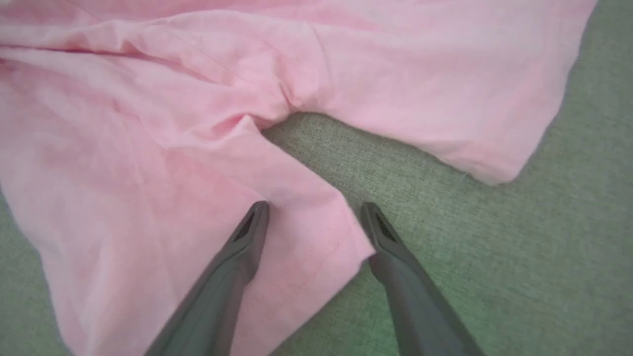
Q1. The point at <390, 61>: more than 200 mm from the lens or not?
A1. no

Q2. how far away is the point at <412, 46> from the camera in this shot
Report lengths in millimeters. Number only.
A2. 117

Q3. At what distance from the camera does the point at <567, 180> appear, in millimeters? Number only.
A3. 99

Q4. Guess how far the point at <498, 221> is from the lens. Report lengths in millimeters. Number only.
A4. 97

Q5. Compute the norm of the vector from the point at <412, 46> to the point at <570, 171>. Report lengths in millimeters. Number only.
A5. 89

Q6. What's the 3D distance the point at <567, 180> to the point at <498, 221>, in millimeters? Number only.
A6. 37

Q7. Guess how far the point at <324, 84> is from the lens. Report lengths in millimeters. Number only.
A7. 109

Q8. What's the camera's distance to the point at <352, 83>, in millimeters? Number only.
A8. 109

